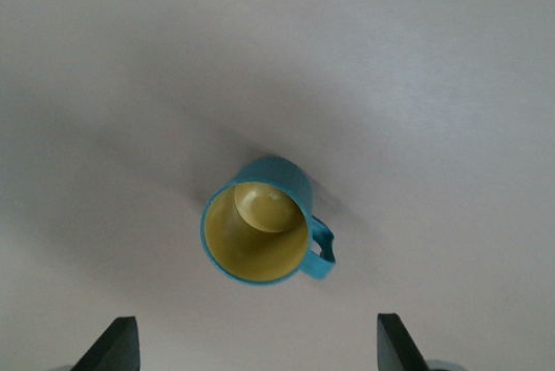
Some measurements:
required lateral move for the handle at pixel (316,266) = right
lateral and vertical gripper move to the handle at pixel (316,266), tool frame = 4 centimetres right, 4 centimetres down
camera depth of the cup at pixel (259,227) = 39 centimetres
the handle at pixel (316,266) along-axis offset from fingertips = 17 centimetres
